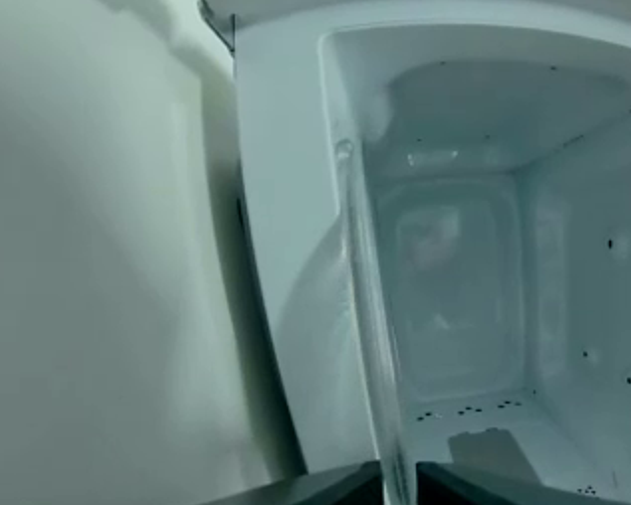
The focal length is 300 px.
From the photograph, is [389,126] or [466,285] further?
[466,285]

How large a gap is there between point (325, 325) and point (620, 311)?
0.789 feet

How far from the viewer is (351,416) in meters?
0.086

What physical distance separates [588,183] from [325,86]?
0.234 meters

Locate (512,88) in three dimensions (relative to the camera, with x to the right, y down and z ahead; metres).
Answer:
(0.106, -0.102, 0.143)

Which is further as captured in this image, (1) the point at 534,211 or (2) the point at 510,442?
(1) the point at 534,211

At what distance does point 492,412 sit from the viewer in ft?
0.848

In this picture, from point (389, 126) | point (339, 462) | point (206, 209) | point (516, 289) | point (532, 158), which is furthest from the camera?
point (516, 289)

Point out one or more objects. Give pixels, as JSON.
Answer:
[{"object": "plate", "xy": [375, 319]}]

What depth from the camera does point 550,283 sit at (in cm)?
26.2

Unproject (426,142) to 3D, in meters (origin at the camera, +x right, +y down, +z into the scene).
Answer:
(0.097, -0.105, 0.262)

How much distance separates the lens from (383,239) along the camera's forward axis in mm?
343

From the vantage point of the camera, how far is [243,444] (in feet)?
0.312

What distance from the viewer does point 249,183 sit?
0.093 m

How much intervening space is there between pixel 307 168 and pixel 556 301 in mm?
316

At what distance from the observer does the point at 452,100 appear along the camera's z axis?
167mm

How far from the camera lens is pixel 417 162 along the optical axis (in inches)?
11.93

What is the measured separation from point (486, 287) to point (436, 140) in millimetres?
182
